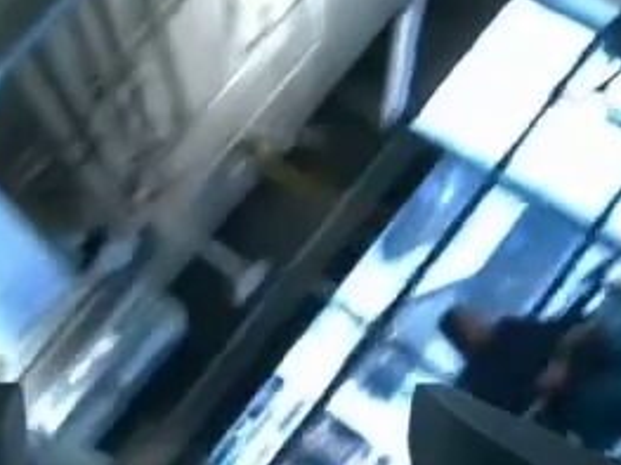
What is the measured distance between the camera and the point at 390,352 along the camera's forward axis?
3.912 metres

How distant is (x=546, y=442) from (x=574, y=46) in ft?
14.810

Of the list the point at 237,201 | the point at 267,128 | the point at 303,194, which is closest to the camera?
the point at 267,128

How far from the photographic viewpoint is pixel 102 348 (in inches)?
130.42

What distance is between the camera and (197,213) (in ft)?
11.286

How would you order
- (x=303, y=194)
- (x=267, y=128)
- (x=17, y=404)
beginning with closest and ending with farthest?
(x=17, y=404)
(x=267, y=128)
(x=303, y=194)

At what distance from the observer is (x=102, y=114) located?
7.917 feet

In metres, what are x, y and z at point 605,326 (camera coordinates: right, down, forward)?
(1.285, 0.430, 3.687)

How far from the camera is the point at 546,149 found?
422.4 cm

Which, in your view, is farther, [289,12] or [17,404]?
[289,12]

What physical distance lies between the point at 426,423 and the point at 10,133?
2.130m

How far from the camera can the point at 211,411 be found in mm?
3755

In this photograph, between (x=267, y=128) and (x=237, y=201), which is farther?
(x=237, y=201)

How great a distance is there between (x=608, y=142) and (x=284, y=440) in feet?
7.210

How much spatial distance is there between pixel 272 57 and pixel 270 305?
4.246ft

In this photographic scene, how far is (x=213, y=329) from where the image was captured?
389.2cm

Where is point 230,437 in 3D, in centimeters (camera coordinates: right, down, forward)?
(-39.6, 100.8, 371.9)

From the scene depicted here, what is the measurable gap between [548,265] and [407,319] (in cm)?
74.6

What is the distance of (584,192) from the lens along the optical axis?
164.02 inches

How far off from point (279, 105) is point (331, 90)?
22.19 inches

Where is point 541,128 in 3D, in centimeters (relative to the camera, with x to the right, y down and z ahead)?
(114.8, -51.9, 425.0)

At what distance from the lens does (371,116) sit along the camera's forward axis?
4.327 meters

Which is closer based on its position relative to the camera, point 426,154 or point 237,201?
point 237,201
